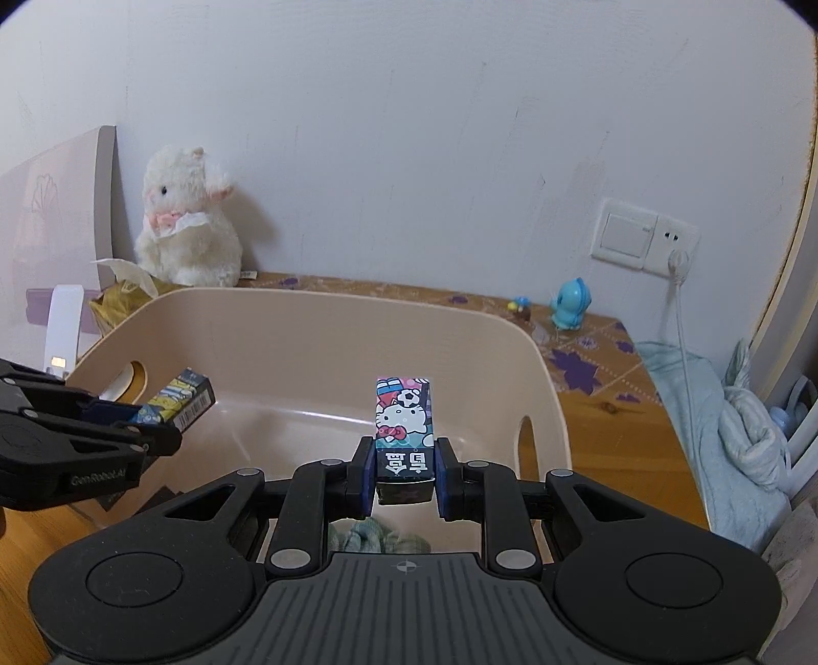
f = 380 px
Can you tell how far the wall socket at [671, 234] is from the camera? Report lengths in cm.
43
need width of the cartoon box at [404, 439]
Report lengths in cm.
2
